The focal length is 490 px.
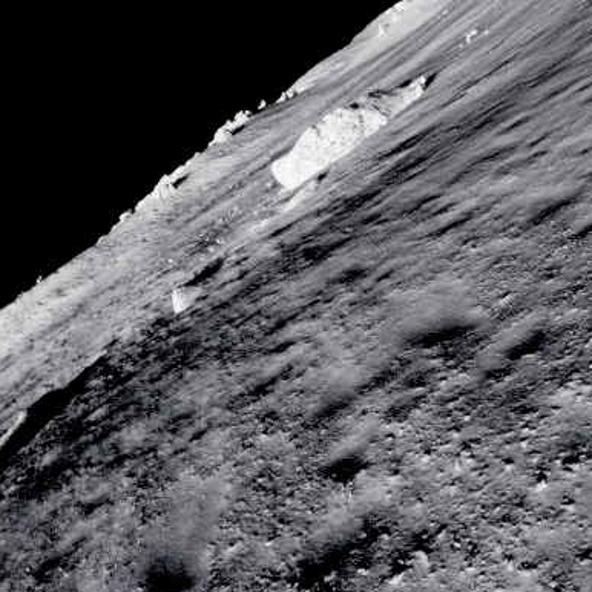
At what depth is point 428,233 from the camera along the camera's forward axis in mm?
8992

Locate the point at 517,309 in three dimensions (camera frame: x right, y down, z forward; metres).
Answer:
(2.56, 0.14, 5.44)

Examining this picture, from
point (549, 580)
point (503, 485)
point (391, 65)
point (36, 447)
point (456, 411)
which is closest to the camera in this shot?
point (549, 580)

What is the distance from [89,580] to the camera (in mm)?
7373

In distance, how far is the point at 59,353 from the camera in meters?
38.8

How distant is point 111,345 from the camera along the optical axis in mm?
25649

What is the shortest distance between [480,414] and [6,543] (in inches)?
396

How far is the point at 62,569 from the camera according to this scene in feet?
26.9

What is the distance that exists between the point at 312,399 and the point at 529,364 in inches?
130

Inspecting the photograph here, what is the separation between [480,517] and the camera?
3834 mm

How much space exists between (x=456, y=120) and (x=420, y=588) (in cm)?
1433

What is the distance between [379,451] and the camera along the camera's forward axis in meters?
5.29

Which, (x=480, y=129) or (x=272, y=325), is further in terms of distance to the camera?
(x=480, y=129)

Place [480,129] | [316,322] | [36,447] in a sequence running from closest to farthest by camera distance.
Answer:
[316,322], [480,129], [36,447]

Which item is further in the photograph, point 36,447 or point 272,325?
point 36,447

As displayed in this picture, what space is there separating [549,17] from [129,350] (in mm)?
21444

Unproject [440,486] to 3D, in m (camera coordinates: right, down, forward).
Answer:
(1.27, 1.61, 4.34)

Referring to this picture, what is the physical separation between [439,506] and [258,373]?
5.36 m

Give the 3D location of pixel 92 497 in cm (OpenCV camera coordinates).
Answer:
(-352, 348, 977)

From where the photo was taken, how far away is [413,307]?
7171 millimetres

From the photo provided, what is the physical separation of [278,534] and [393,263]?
511 centimetres

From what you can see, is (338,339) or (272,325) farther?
(272,325)

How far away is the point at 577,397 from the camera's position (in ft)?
12.9
